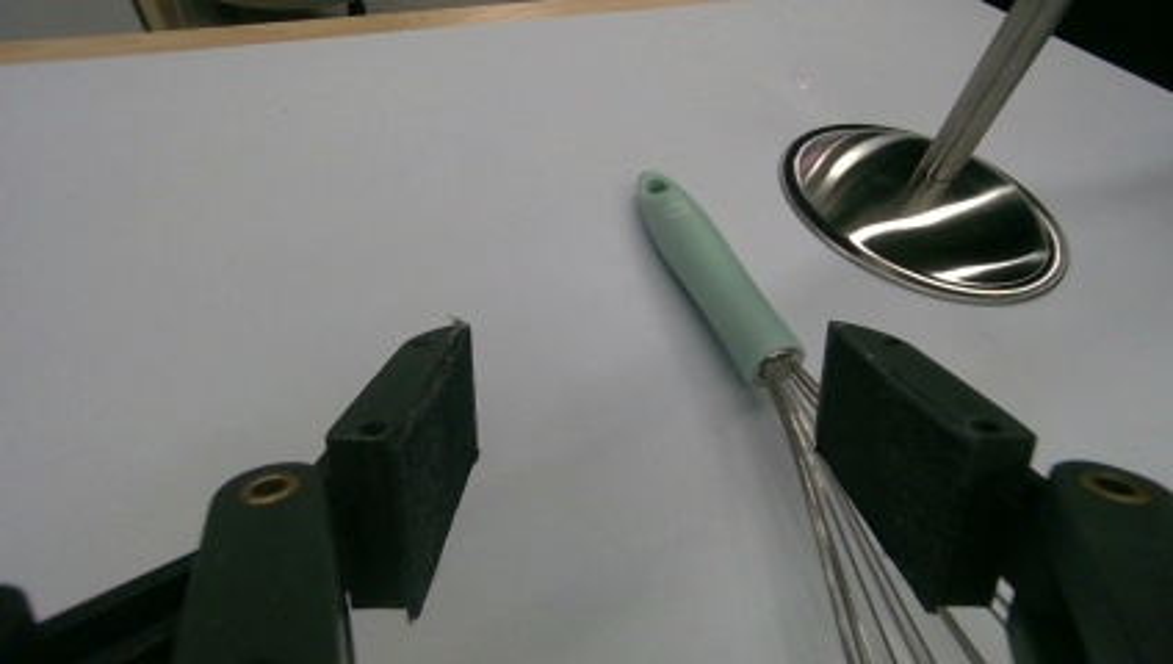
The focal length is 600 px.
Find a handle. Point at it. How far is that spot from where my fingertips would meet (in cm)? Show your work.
Where the fingertips would meet: at (638, 372), depth ≈ 11.4 cm
Handle: at (756, 336), depth ≈ 20.5 cm
Ahead = object depth - fingertip depth = 20.5 - 11.4 = 9.1 cm
Right of the fingertips ≈ 4.8 cm
Down from the fingertips ≈ -0.6 cm
Total distance = sqrt(ahead^2 + right^2 + down^2) = sqrt(9.1^2 + 4.8^2 + (-0.6)^2) = 10.3 cm
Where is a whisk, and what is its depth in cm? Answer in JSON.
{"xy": [878, 623], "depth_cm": 16.9}
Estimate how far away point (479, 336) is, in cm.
22.4
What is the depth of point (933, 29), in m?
0.487
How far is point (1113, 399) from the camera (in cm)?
23.7
